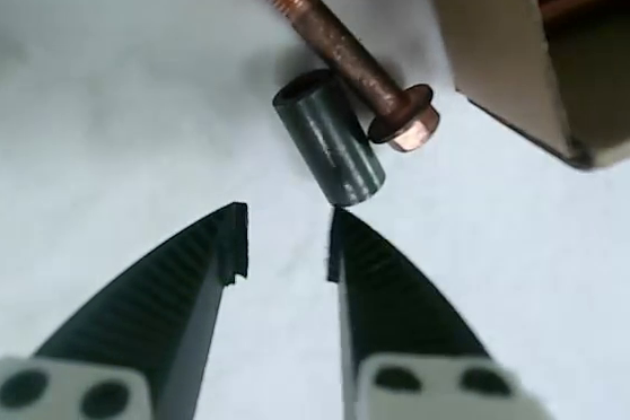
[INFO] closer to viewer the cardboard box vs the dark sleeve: The cardboard box
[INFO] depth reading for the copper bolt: 5 inches
